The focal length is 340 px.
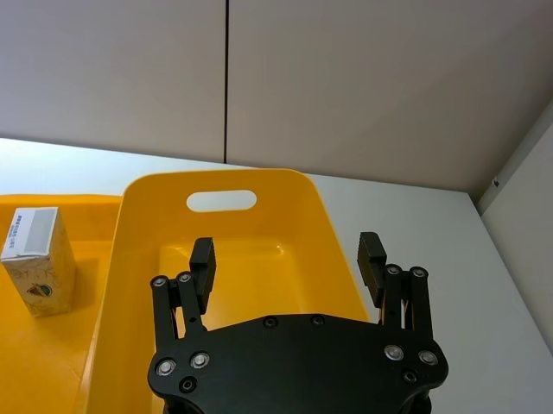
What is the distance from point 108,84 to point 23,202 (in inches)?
7.79

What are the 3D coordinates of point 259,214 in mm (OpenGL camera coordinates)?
(-23, -10, -422)

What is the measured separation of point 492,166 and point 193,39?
0.50 meters

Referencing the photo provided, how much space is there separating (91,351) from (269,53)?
15.33 inches

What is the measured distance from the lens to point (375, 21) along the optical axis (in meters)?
0.40

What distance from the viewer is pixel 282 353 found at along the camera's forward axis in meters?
0.11

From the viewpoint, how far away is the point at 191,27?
0.41 meters

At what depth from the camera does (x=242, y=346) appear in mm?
114

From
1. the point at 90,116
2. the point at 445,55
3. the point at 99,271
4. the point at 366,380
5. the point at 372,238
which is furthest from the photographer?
the point at 90,116

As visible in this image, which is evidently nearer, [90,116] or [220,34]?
[220,34]

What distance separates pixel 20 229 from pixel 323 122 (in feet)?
1.28

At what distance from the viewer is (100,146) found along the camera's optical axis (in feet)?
1.77

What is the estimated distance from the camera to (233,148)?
0.54 m

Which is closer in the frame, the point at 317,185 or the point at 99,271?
the point at 99,271

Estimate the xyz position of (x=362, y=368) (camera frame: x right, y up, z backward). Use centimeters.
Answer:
(2.6, -5.1, -10.6)

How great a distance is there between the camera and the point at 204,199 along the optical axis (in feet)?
1.61

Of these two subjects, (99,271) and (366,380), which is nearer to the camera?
(366,380)

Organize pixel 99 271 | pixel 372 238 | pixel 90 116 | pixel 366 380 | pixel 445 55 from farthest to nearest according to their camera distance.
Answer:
pixel 90 116 → pixel 445 55 → pixel 99 271 → pixel 372 238 → pixel 366 380

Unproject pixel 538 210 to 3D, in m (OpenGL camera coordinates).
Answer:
(0.364, -0.006, -0.469)

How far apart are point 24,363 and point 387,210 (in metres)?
0.49

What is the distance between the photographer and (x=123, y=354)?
10.48 inches

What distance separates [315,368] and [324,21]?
0.40m

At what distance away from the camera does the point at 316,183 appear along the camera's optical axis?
55.6cm
